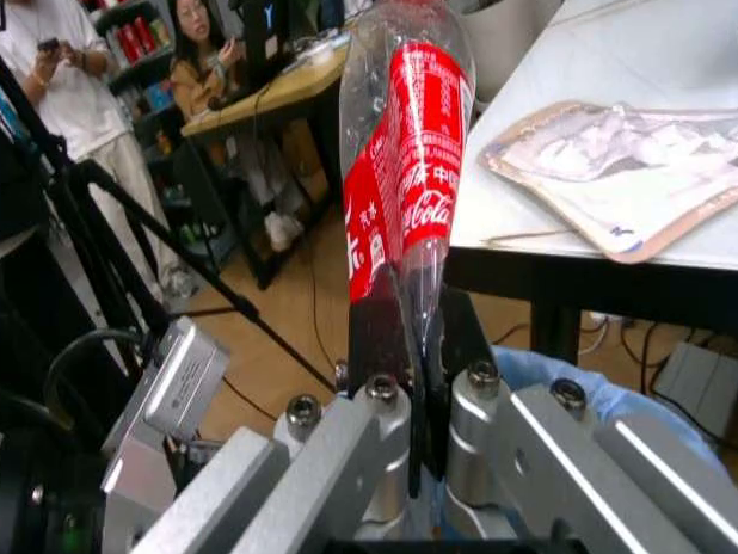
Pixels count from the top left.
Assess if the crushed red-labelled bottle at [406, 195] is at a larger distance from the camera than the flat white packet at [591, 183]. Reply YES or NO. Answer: NO
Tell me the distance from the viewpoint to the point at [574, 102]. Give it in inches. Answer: ~14.5in
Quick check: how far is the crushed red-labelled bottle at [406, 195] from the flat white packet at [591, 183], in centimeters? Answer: ~21.1cm
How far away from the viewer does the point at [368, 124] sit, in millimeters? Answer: ~147mm
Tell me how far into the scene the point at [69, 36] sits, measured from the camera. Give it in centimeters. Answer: ~189.6cm
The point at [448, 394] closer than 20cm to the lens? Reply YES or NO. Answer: YES
